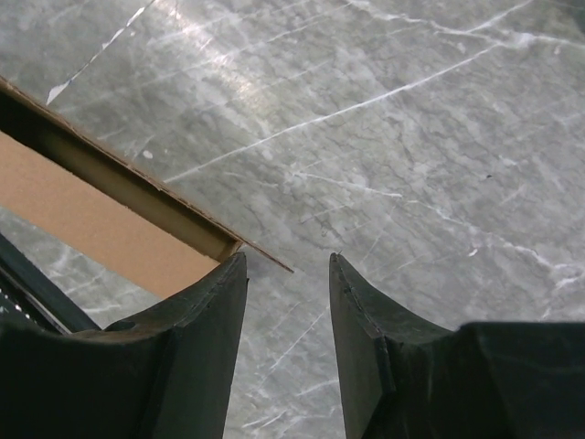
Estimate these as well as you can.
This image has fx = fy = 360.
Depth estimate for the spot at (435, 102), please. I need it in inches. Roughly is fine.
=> 12 inches.
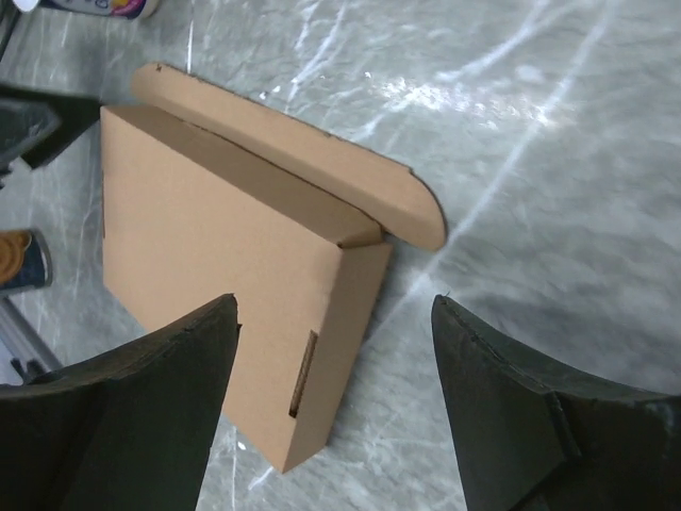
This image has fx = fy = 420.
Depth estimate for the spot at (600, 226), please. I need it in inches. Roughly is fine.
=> 5 inches.
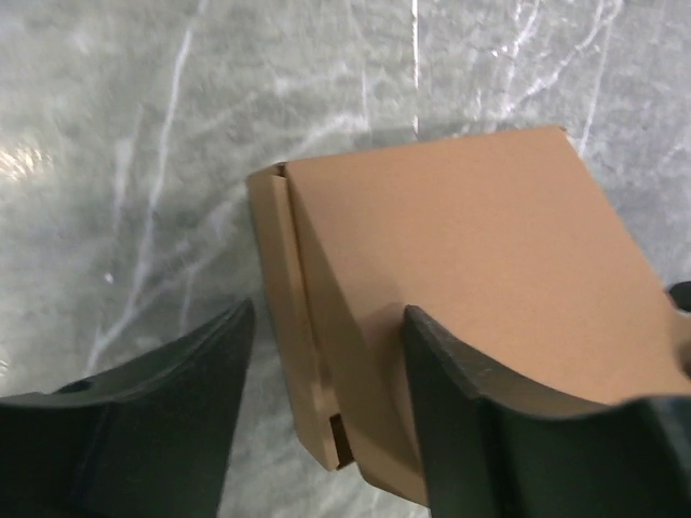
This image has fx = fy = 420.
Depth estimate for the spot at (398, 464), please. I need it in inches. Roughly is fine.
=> 6 inches.
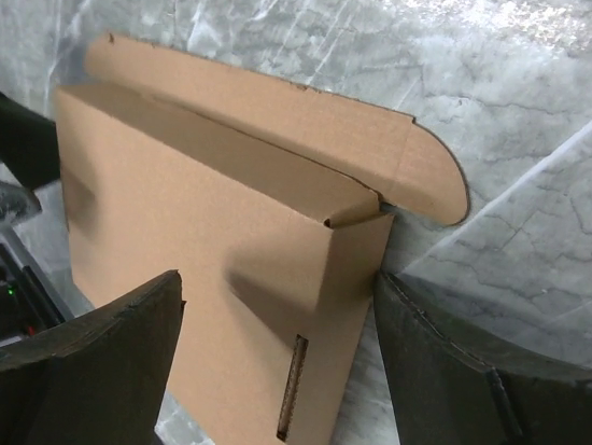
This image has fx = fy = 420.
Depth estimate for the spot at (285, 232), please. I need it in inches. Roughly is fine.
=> 5 inches.
